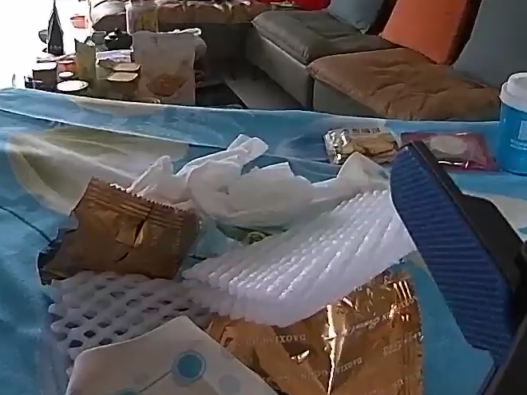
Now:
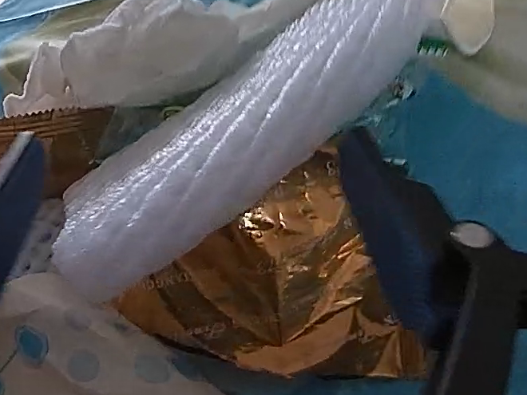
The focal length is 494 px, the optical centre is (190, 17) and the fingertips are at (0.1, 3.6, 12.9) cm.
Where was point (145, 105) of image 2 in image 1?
[237, 225]
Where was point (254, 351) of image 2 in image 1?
out of view
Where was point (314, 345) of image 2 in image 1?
[354, 393]
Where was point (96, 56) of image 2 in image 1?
[215, 181]
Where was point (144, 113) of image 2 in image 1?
[232, 230]
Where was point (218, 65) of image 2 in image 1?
[292, 214]
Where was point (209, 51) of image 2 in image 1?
[291, 203]
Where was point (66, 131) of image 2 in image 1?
[174, 226]
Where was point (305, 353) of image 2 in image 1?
out of view
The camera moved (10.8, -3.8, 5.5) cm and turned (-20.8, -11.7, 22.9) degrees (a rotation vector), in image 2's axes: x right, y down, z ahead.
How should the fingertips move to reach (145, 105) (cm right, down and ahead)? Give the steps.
In image 1: (237, 225)
Lens distortion: noticeable, but triangulation still works here
Without the rotation = (237, 225) rotated by (20.8, 11.7, -22.9) degrees = (376, -9)
Parallax in x = 376 - 145 = 231 px
Pixels from centre = 376 - 190 = 186 px
Depth = (focal length * move right - pixels from centre * move ahead) / parallax = (494 * 10.8 - 186 * 5.5) / 231 = (5335.2 - 1023) / 231 = 4312.2 / 231 = 18.7 cm
Right of the camera = (x - centre x) * depth / focal length = (145 - 190) * 18.7 / 494 = -1.7 cm
Down from the camera = (y - centre y) * depth / focal length = (105 - 17) * 18.7 / 494 = 3.3 cm
From the fingertips = (right, down, depth) - fingertips = (-1.7, 3.3, 18.7) - (0.1, 3.6, 12.9) = (-1.8, -0.3, 5.8) cm
Would the fingertips close on that exact spot? no
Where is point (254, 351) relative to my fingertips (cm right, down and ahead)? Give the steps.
In image 1: out of view, so can't triangulate
Depth ~ 11.5 cm
Right of the camera ~ 1.8 cm
Down from the camera ~ 9.5 cm
From the fingertips = (right, down, depth) - fingertips = (1.8, 9.5, 11.5) - (0.1, 3.6, 12.9) = (1.7, 5.9, -1.4) cm
Would the fingertips close on that exact spot? no
